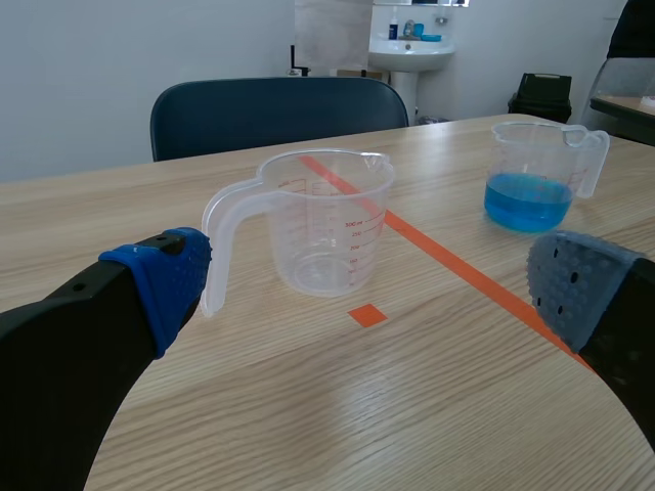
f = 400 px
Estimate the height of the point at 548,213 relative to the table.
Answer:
0.8 inches.
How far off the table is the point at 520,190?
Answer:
1.6 inches.
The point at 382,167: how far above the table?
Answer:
3.4 inches.
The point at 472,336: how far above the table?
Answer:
0.0 inches.
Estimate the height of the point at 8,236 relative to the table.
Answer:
0.0 inches.
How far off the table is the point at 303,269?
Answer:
1.0 inches.
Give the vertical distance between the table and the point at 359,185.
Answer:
2.5 inches.
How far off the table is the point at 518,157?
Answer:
2.8 inches.
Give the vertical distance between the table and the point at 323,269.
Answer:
1.1 inches.
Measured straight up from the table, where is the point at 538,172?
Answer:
2.4 inches.
